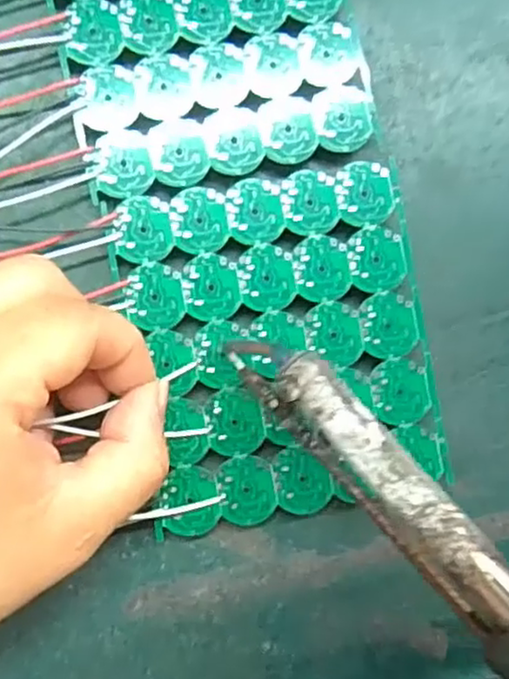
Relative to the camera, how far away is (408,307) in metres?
0.220

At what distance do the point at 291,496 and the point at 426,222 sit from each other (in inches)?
4.07

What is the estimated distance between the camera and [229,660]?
0.709ft

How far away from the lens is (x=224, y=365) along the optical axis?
0.212m

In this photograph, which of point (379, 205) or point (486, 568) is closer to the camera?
point (486, 568)

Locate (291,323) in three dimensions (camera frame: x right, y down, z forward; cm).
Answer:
(1.1, -0.5, 21.5)

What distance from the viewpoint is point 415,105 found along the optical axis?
23.3 centimetres

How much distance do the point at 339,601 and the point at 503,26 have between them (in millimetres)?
204

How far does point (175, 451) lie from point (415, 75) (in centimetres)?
15.1

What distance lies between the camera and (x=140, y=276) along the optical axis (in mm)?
209

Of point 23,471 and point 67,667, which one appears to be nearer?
point 23,471

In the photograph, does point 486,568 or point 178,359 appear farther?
point 178,359

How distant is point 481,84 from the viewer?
237 mm

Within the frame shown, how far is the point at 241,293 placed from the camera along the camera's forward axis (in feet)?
0.700

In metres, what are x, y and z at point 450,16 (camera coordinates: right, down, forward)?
(0.067, -0.111, 0.235)

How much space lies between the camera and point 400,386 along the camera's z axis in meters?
0.219

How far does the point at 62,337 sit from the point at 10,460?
0.104ft

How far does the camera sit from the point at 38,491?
158 millimetres

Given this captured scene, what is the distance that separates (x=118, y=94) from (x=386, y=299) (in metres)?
0.108

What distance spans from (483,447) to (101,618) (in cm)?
13.8

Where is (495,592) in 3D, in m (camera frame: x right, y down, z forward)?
(0.056, 0.059, 0.159)
